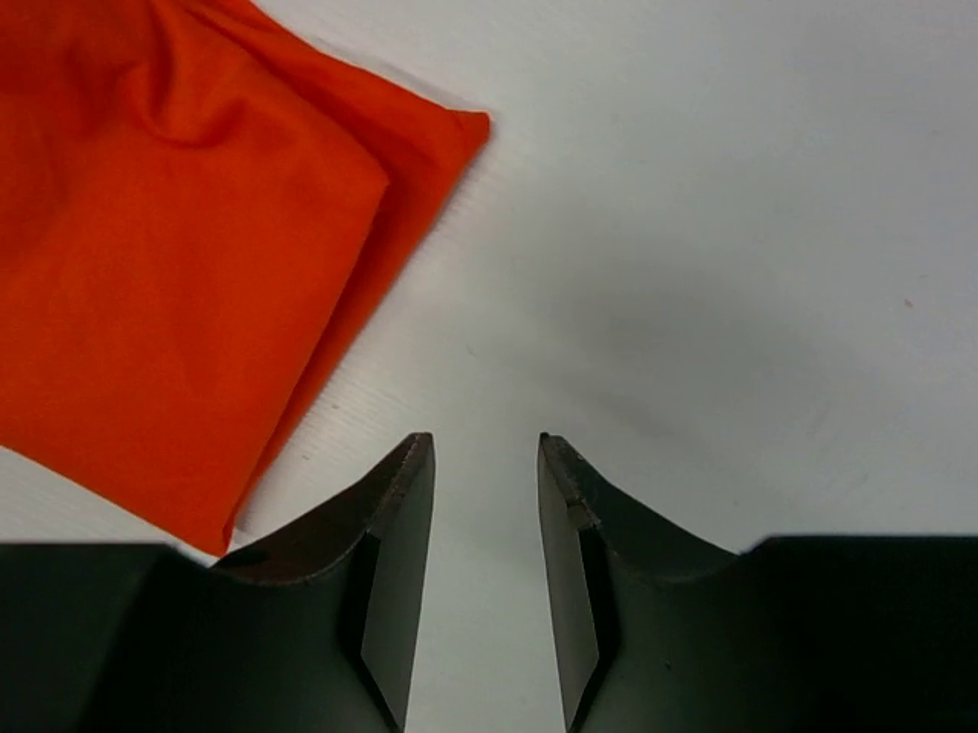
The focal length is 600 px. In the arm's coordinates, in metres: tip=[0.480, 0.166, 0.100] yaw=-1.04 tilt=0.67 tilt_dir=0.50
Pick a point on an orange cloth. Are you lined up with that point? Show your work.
Orange cloth: at (219, 190)
Where the gripper would land, going straight down: (482, 372)
Error right in the image ≈ -0.095 m
Error up in the image ≈ 0.071 m
Image right, in the arm's axes = (cos(yaw), sin(yaw)) = (cos(-1.04), sin(-1.04)) = (0.506, -0.862)
Image up, in the arm's axes = (-sin(yaw), cos(yaw)) = (0.862, 0.506)
Move = error right * image right + error up * image up = -0.095 * (0.506, -0.862) + 0.071 * (0.862, 0.506) = (0.013, 0.118) m
New position = tip + move = (0.480, 0.166) + (0.013, 0.118) = (0.493, 0.284) m
Length of the move = sqrt(0.013^2 + 0.118^2) = 0.119 m
Lined up (within 0.02 m)? 0.119 >= 0.02, so no
